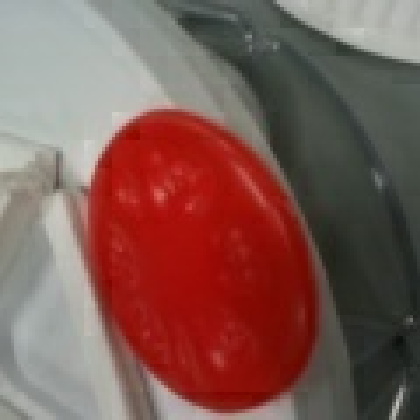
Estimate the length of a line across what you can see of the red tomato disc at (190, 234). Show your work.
Physical size ≈ 6.1 cm
Edges: (134, 121), (271, 396)
Apparent size = √((271 - 134)² + (396 - 121)²) = 307 px
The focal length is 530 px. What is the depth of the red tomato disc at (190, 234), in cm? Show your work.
Distance = focal length · physical size / apparent size = 530 · 6.1 / 307 = 10.5 cm
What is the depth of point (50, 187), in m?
0.141
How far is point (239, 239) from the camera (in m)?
0.096
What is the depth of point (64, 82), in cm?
13.9
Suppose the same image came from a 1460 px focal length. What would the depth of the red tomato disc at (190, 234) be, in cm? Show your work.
Distance = focal length · physical size / apparent size = 1460 · 6.1 / 307 = 29.0 cm
